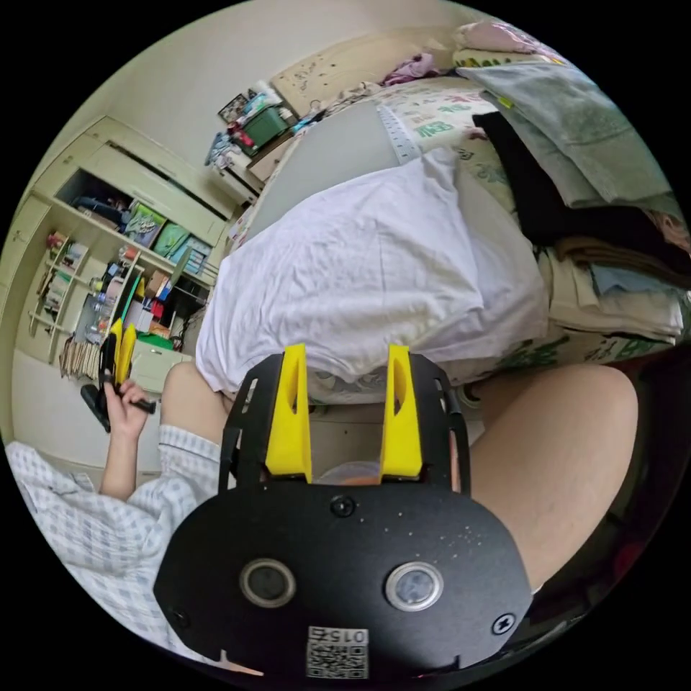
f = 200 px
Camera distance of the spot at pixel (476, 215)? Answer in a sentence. In camera coordinates, the spot at pixel (476, 215) has a depth of 177 mm.
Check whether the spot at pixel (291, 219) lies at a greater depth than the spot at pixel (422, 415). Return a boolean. true
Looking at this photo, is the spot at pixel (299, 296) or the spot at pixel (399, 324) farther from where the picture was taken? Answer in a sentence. Comparing the spot at pixel (299, 296) with the spot at pixel (399, 324), the object at greater depth is the spot at pixel (299, 296).
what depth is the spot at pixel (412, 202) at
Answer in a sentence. From where the picture was taken, the spot at pixel (412, 202) is about 223 mm away.
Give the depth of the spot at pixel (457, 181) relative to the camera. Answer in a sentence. The image puts the spot at pixel (457, 181) at a depth of 204 mm.
